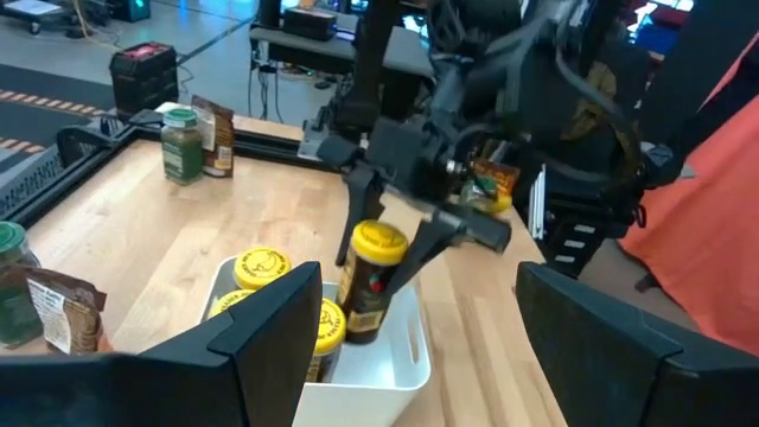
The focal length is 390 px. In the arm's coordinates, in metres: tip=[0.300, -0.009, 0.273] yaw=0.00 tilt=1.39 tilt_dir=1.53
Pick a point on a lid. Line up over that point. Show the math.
Lid: pixel (380, 242)
Spot straight below the gripper: below the image
Offset right in the image ≈ 0.010 m
Offset up in the image ≈ 0.170 m
Image right, in the arm's axes = (cos(yaw), sin(yaw)) = (cos(0.00), sin(0.00)) = (1.000, 0.000)
Image up, in the arm's axes = (-sin(yaw), cos(yaw)) = (0.000, 1.000)
Move = offset right × image right + offset up × image up = 0.010 × (1.000, 0.000) + 0.170 × (0.000, 1.000) = (0.010, 0.170) m
New position = tip + move = (0.300, -0.009) + (0.010, 0.170) = (0.310, 0.161) m
Length of the move = √(0.010² + 0.170²) = 0.170 m
Lined up already (within 0.02 m)? 0.170 ≥ 0.02, so no
